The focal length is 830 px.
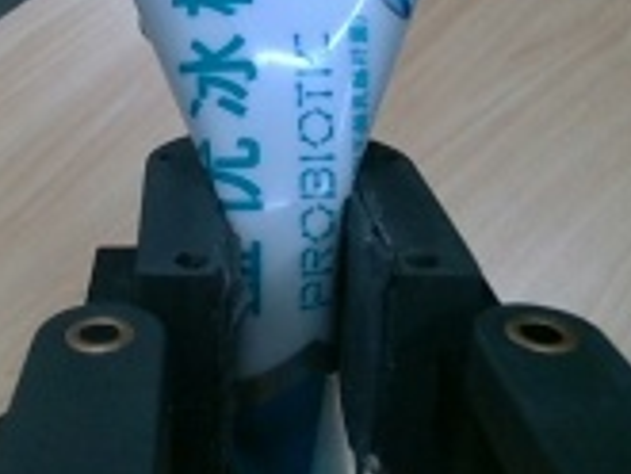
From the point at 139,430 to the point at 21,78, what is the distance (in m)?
0.416

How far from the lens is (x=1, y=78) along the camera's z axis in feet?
1.425

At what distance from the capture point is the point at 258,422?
0.093 meters

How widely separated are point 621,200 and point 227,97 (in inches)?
13.17

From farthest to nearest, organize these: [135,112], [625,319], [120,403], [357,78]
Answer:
[135,112] → [625,319] → [357,78] → [120,403]

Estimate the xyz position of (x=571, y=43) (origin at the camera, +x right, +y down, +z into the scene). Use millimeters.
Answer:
(127, -98, 435)

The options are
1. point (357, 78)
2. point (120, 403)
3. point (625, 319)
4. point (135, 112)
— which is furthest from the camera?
point (135, 112)

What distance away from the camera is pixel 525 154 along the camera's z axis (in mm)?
399

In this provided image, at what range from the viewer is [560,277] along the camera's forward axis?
0.367m

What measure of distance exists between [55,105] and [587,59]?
27.1 centimetres

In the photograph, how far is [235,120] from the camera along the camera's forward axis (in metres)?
0.083

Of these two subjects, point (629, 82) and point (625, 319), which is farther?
point (629, 82)

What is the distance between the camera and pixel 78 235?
1.251 ft

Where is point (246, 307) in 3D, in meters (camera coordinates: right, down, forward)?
(-0.008, 0.007, 0.090)

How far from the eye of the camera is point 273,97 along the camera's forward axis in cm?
8.2

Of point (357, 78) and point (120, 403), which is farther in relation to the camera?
point (357, 78)

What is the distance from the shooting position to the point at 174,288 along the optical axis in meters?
0.075

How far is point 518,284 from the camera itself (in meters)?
0.366

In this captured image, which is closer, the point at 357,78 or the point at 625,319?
the point at 357,78

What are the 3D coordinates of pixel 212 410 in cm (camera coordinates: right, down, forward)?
(-1.0, 1.6, 8.0)

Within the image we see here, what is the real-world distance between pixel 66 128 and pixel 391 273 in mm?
368

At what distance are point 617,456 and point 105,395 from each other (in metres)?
0.036

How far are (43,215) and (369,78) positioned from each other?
33.1 cm
